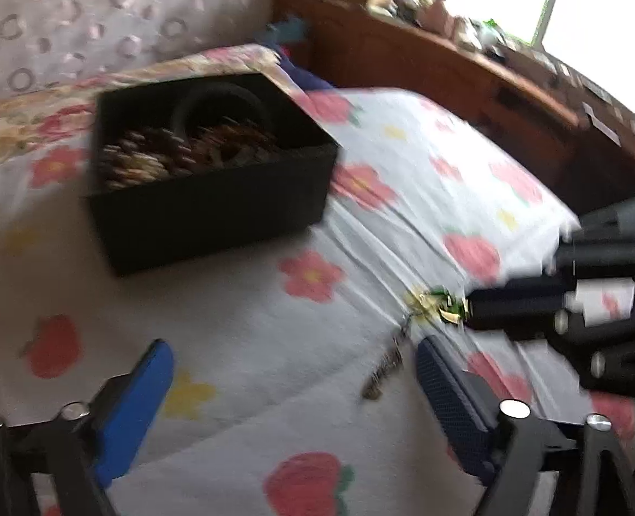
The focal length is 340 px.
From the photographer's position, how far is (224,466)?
11.2 centimetres

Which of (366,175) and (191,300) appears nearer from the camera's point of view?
(191,300)

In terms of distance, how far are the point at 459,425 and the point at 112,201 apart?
151 mm

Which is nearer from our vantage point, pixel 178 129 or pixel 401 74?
pixel 178 129

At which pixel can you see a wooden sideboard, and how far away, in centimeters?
[459, 76], 115.5 centimeters

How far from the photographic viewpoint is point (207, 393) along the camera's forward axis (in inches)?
5.14

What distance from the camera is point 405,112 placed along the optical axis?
1.237ft

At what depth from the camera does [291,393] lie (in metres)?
0.14

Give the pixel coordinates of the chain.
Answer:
[385,364]

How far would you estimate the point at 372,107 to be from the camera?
36.4cm

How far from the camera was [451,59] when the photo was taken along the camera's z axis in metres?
1.14

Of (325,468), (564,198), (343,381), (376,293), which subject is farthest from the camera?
(564,198)

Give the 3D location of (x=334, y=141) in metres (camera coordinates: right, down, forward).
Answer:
(0.010, -0.064, 0.176)

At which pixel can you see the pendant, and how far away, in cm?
(440, 305), 18.8 cm

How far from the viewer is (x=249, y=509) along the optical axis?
10.2 cm

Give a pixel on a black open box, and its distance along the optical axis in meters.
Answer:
(208, 184), 0.143 meters

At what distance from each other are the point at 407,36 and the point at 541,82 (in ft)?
2.19

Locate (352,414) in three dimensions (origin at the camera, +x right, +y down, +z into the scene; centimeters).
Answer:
(1.6, 7.0, 13.7)

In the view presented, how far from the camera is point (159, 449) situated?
0.357 feet

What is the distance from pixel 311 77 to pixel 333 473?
1.26 metres

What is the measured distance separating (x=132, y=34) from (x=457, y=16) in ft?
5.70
